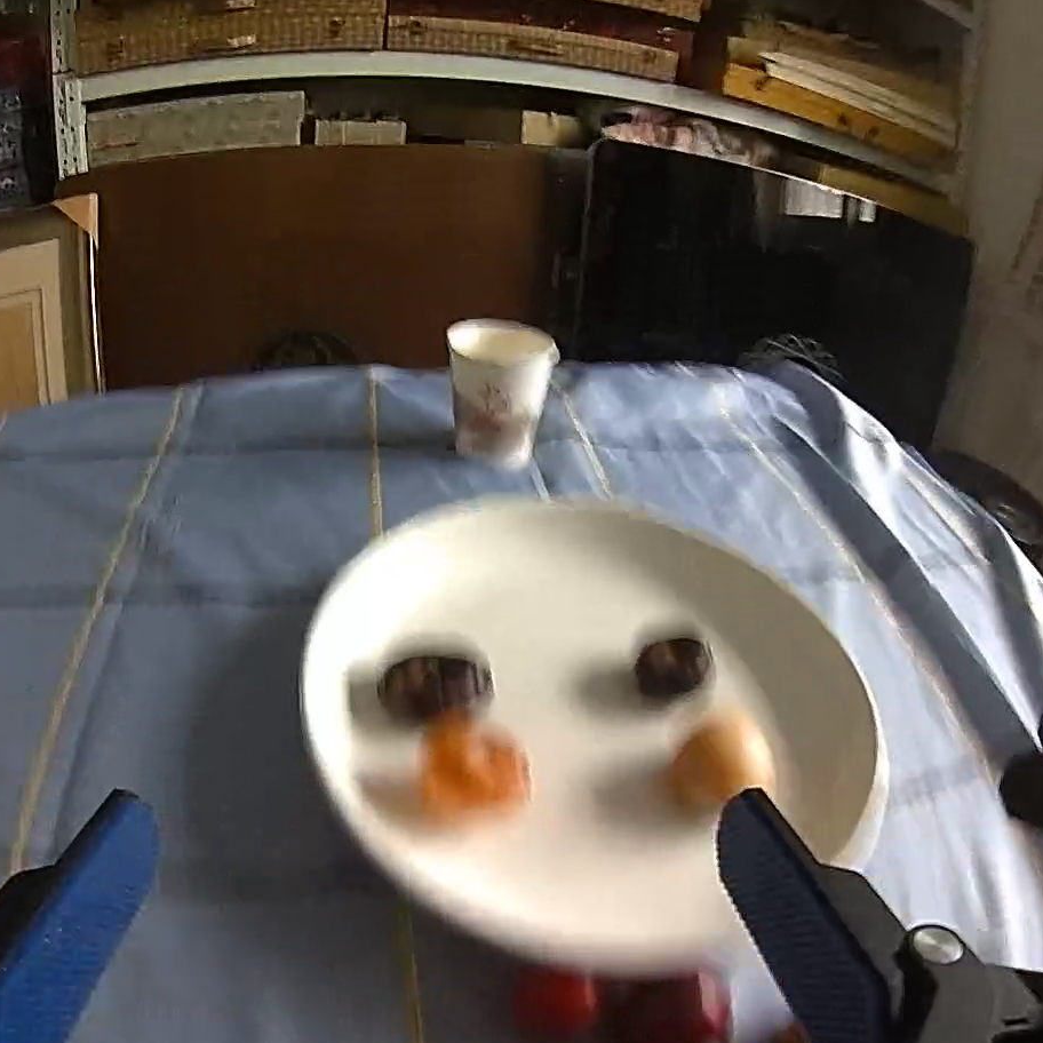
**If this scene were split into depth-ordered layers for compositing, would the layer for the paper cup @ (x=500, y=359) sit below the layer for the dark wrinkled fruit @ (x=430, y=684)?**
Yes.

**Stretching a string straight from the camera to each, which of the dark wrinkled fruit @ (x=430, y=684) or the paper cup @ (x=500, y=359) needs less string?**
The dark wrinkled fruit.

